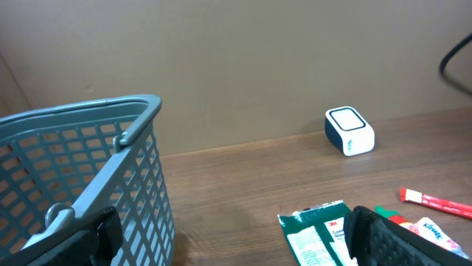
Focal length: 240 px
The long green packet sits 38 cm from the gripper's fingertips.
